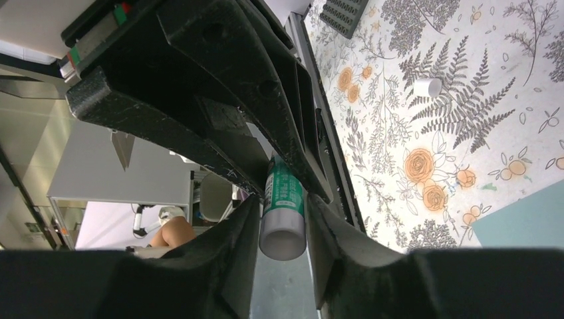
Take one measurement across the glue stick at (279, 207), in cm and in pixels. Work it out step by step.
Real size ≈ 1.7 cm
Edges: (264, 207), (303, 207)
Apparent size = 303 - 264 = 39 px
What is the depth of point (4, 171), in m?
3.471
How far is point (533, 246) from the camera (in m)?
0.219
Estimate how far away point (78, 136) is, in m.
2.166
